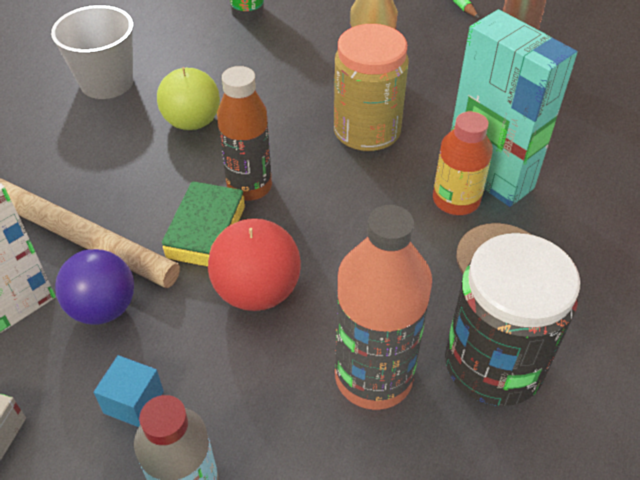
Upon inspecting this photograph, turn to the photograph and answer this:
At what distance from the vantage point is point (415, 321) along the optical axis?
0.531 meters

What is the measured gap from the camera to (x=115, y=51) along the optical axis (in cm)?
82.7

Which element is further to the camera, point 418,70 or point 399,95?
point 418,70

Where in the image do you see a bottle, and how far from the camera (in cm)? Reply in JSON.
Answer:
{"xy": [463, 165], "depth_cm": 70.5}

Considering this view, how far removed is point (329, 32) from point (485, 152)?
0.353 meters

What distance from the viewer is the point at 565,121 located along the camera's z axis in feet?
2.794

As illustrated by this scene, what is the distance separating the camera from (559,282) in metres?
0.538

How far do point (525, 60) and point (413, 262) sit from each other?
0.822ft

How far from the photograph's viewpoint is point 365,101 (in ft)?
2.493

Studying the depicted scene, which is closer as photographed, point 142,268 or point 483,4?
point 142,268

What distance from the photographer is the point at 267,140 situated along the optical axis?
28.75 inches

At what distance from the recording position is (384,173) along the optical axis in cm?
79.6

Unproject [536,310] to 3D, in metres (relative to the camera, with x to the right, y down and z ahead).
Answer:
(0.153, 0.050, 0.522)

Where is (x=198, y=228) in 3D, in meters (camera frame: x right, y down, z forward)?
(-0.117, -0.011, 0.712)

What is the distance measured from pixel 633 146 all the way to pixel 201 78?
484mm

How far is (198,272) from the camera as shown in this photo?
2.325 ft

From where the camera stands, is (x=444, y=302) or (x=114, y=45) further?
(x=114, y=45)

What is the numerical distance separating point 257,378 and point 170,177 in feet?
0.872
